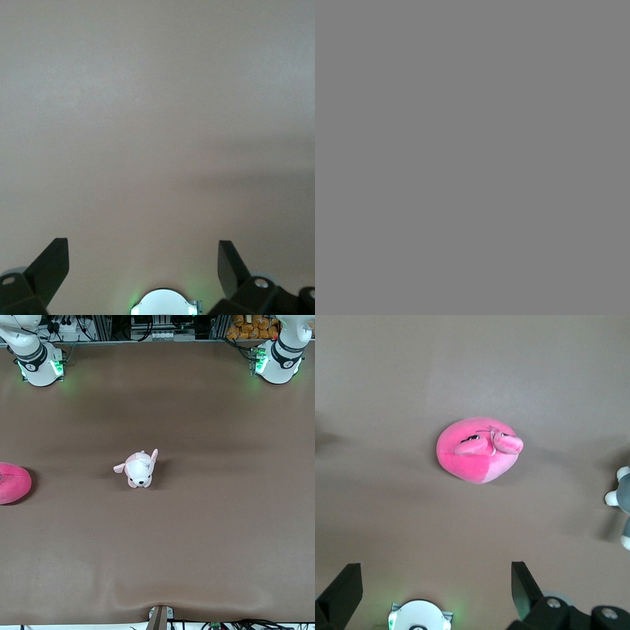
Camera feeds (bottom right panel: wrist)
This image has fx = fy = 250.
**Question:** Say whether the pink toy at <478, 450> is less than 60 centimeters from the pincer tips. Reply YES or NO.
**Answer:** YES

